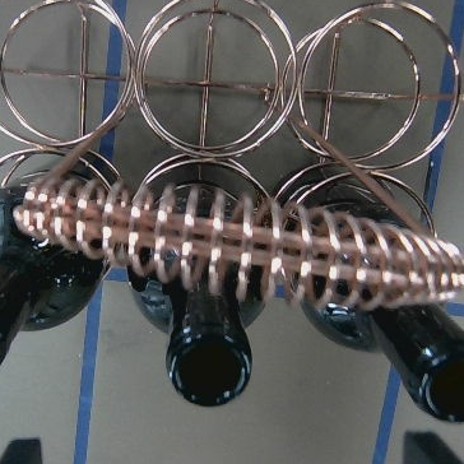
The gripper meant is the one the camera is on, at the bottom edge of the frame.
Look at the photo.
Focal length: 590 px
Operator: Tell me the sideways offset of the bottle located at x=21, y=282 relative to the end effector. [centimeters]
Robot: left by 7.0 centimeters
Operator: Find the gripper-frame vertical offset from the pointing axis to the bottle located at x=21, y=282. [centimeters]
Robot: up by 3.4 centimeters
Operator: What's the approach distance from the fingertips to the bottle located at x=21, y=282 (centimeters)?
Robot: approx. 6.4 centimeters
